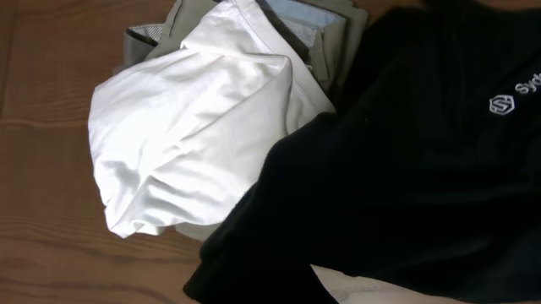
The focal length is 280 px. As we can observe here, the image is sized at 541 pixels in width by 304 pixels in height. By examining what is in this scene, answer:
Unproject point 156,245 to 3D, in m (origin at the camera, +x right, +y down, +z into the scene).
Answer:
(-0.163, 0.130, 0.383)

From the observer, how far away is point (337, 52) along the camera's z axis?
0.825 ft

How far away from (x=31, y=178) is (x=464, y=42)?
649 mm

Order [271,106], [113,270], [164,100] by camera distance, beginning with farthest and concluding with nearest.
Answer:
[113,270] > [164,100] > [271,106]

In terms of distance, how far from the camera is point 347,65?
0.286 meters

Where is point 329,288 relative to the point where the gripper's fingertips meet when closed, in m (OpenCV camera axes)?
(0.066, 0.123, 0.220)

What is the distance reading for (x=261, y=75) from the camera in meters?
0.260

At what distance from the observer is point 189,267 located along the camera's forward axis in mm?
366

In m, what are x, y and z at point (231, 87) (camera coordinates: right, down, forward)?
(-0.040, -0.063, 0.266)

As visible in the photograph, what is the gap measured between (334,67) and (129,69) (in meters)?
0.212

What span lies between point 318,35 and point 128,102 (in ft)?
0.646

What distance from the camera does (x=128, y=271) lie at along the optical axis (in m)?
0.392

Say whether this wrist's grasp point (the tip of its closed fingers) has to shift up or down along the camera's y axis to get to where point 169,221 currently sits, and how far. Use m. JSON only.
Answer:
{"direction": "down", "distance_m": 0.033}

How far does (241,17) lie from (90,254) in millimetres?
406

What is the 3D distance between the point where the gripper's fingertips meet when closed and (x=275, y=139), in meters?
0.147

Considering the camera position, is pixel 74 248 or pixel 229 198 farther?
pixel 74 248

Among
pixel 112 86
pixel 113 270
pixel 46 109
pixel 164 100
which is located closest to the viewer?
pixel 164 100

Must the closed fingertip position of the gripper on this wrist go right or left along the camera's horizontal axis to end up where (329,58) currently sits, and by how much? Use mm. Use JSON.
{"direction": "right", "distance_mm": 52}

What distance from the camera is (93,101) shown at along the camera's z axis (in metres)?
0.294

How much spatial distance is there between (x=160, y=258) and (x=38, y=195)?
255 mm

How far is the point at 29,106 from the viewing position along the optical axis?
1.566 feet

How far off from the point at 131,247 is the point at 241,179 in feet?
0.842

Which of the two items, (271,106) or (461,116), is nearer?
(271,106)

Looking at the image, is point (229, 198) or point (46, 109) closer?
point (229, 198)

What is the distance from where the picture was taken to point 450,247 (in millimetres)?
247

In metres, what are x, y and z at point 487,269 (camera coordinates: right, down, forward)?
(0.194, 0.106, 0.246)

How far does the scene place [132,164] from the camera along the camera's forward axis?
280 millimetres
